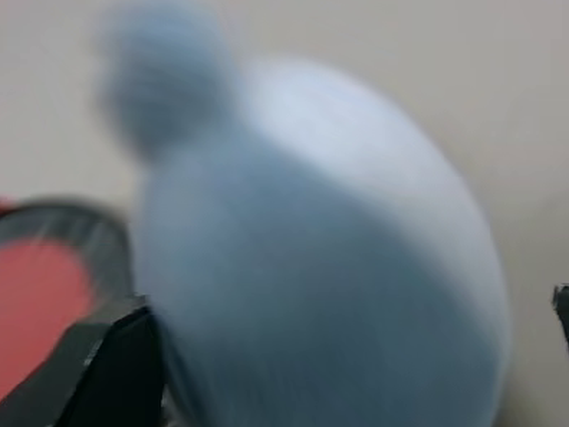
Input: Is the spot at [259, 321] more distant from the camera than 3 cm? Answer yes or no.
Output: Yes
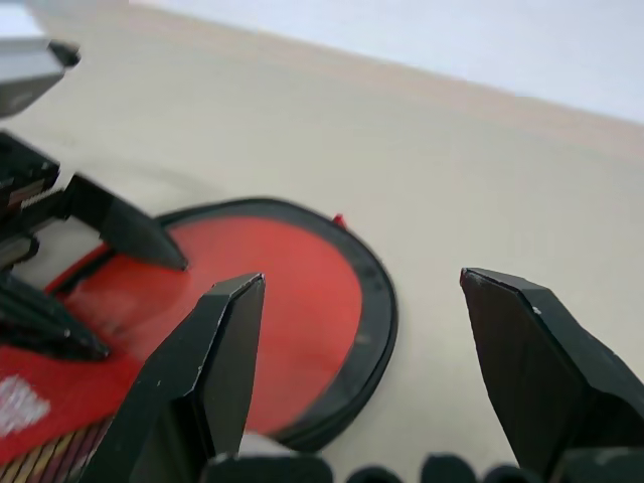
Input: Is the spot at [337, 258] more distant from the camera than 60 cm? Answer yes or no.
Output: No
